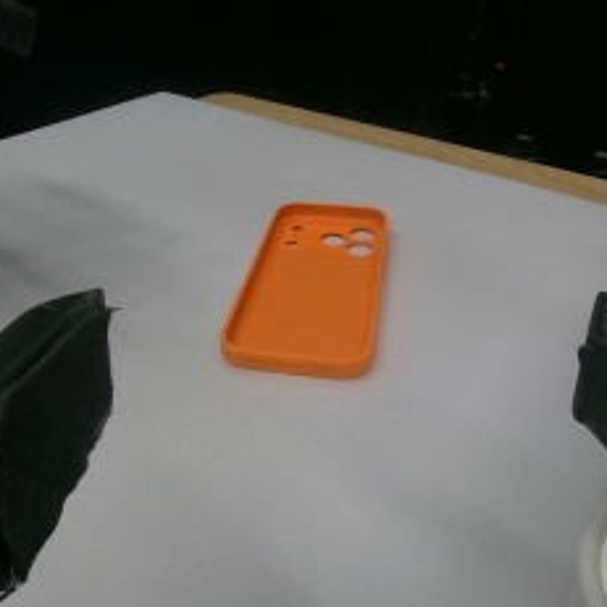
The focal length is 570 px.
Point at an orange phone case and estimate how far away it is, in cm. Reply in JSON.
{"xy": [303, 319], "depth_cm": 30.3}
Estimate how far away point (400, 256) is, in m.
0.356
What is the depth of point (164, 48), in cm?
132.6
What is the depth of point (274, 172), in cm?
47.3
